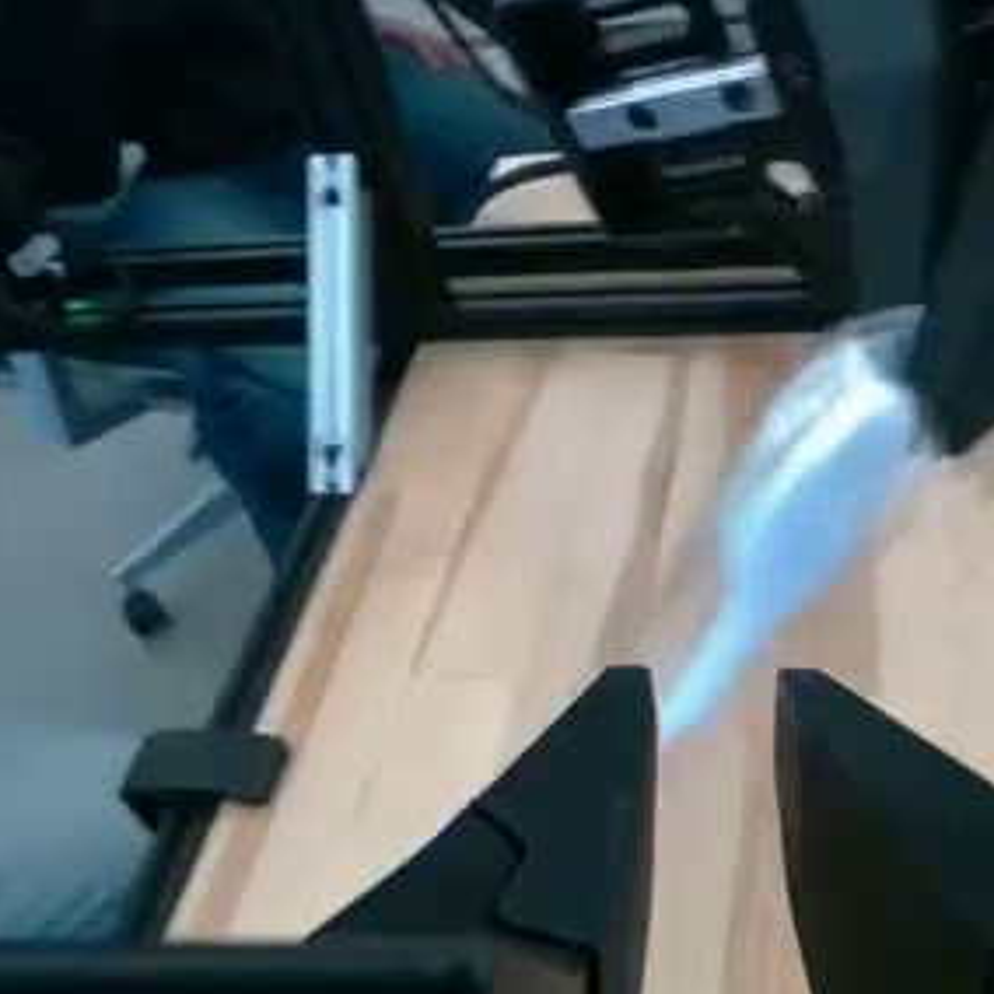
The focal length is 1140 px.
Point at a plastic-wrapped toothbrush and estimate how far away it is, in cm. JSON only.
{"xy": [834, 456], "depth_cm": 12.5}
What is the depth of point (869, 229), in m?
0.14
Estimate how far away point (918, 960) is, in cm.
6.8
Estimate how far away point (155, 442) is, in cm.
187.6
